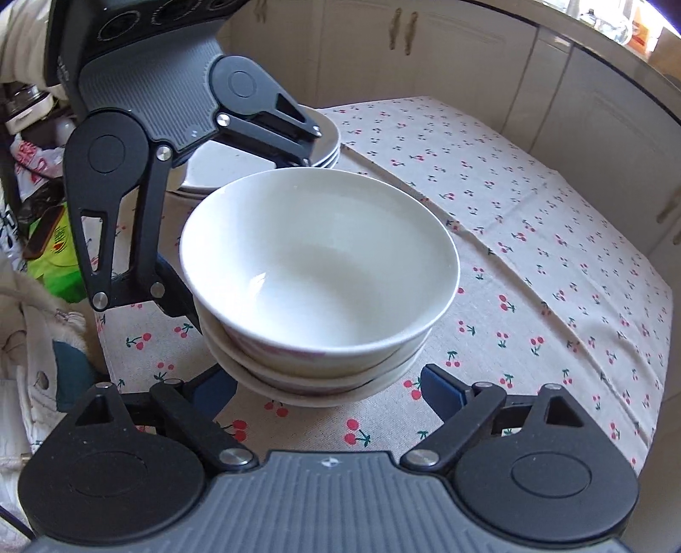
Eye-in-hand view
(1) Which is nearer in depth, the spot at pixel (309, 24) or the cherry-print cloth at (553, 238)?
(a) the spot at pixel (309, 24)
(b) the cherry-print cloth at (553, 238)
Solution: b
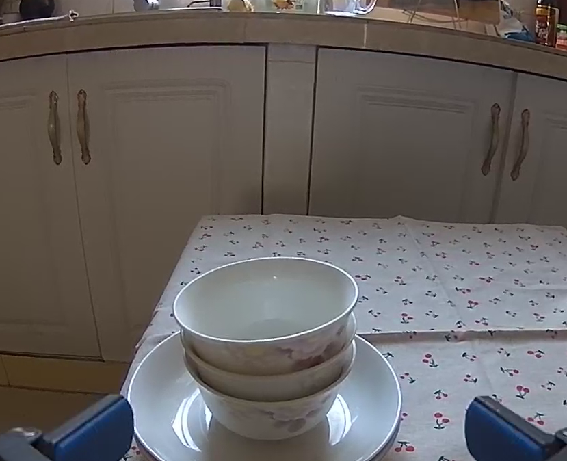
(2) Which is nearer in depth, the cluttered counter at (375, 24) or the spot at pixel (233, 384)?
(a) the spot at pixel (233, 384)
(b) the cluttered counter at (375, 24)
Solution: a
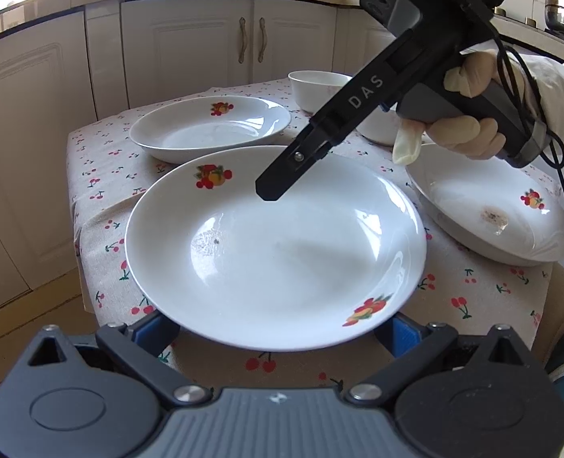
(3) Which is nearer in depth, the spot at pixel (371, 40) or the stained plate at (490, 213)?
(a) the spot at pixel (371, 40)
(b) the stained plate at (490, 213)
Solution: b
